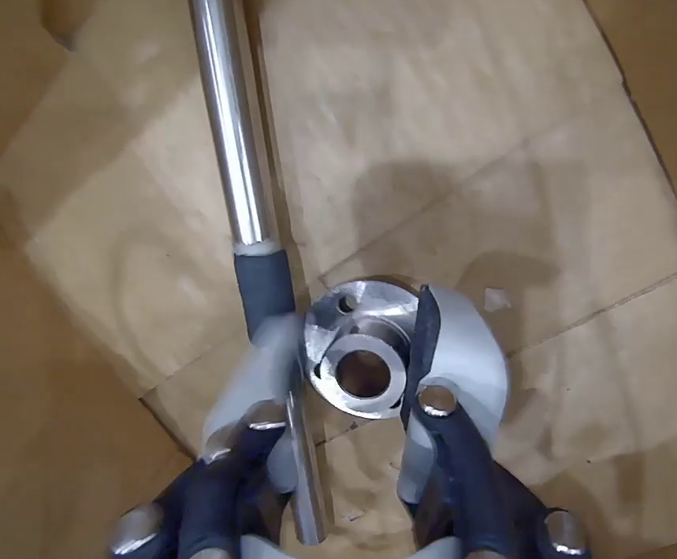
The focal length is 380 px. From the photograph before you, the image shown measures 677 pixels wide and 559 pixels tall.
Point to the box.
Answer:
[518,150]

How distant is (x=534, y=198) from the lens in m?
0.370

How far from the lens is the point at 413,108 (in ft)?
1.233

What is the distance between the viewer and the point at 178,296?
1.634ft

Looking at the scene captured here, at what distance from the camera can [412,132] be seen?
1.252ft

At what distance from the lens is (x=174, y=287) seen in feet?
1.628

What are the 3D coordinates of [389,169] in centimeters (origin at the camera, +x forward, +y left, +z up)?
(39.6, -4.6, 10.9)

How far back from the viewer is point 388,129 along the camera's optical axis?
1.267ft

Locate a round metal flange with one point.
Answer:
[356, 358]

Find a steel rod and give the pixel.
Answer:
(227, 112)

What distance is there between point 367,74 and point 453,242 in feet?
0.600

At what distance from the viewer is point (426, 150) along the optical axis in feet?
1.254

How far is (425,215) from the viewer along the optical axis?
399 millimetres

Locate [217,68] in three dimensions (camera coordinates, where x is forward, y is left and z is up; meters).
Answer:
(0.352, 0.108, 0.181)
